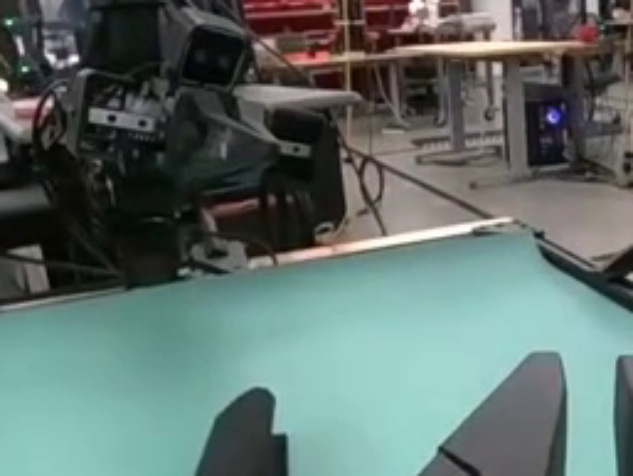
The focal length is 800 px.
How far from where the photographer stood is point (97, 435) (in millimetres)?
490

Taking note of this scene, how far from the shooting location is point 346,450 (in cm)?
42.9

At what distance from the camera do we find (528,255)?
71.4 centimetres

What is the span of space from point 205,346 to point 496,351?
8.24 inches

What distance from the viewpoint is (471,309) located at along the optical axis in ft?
1.98

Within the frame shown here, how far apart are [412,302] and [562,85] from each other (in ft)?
11.37

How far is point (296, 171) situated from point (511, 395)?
557 mm

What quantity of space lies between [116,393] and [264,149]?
0.20 m

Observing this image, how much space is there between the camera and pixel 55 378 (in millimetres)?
577

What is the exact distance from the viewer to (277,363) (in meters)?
0.55

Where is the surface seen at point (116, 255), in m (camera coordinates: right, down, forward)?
(-0.164, 0.015, 0.741)

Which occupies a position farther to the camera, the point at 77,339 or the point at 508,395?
the point at 77,339

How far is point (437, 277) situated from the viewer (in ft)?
2.24

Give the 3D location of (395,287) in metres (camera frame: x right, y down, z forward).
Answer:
(0.067, 0.041, 0.674)

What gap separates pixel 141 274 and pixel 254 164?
0.18 m

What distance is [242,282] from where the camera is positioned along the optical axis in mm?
728

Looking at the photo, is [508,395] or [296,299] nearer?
[508,395]

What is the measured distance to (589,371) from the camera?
474 millimetres

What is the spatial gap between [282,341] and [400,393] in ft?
0.42

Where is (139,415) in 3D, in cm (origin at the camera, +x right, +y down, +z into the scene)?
(-10.1, 10.5, 50.6)
